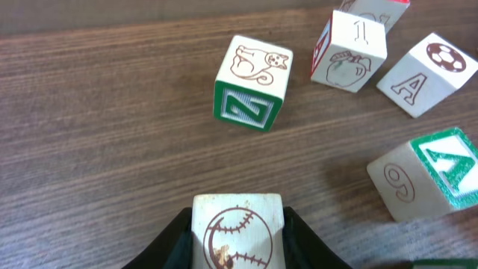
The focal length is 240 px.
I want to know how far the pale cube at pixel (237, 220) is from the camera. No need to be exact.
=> Approx. 3 inches
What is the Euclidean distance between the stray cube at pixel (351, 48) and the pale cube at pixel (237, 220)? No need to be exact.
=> Approx. 4 inches
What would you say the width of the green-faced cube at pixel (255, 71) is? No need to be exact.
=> Approx. 1 inch
